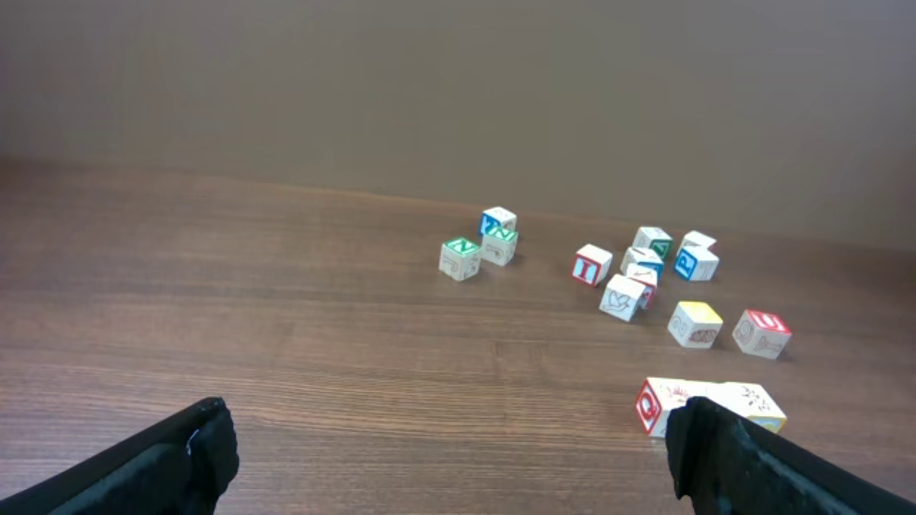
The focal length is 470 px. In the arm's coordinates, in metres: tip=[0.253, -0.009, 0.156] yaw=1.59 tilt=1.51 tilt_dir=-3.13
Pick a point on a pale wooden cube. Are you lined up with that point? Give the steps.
Pale wooden cube: at (762, 334)
Spot straight below the gripper: below the picture
Error right in the picture ≈ 0.294 m
Error up in the picture ≈ 0.255 m
Picture right, in the arm's axes = (cos(yaw), sin(yaw)) = (cos(1.59), sin(1.59)) = (-0.019, 1.000)
Picture up, in the arm's axes = (-sin(yaw), cos(yaw)) = (-1.000, -0.019)
Move = error right * picture right + error up * picture up = 0.294 * (-0.019, 1.000) + 0.255 * (-1.000, -0.019) = (-0.261, 0.289) m
New position = tip + move = (0.253, -0.009) + (-0.261, 0.289) = (-0.008, 0.280) m
Distance to move = sqrt((-0.261)^2 + 0.289^2) = 0.389 m
Lined up (within 0.02 m)? 0.389 >= 0.02, so no
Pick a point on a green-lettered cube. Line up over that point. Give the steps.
Green-lettered cube: at (460, 258)
Spot straight below the gripper: below the picture
Error right in the picture ≈ 0.023 m
Error up in the picture ≈ 0.323 m
Picture right, in the arm's axes = (cos(yaw), sin(yaw)) = (cos(1.59), sin(1.59)) = (-0.019, 1.000)
Picture up, in the arm's axes = (-sin(yaw), cos(yaw)) = (-1.000, -0.019)
Move = error right * picture right + error up * picture up = 0.023 * (-0.019, 1.000) + 0.323 * (-1.000, -0.019) = (-0.323, 0.017) m
New position = tip + move = (0.253, -0.009) + (-0.323, 0.017) = (-0.070, 0.008) m
Distance to move = sqrt((-0.323)^2 + 0.017^2) = 0.323 m
Lined up before the move (within 0.02 m)? 0.323 >= 0.02, so no
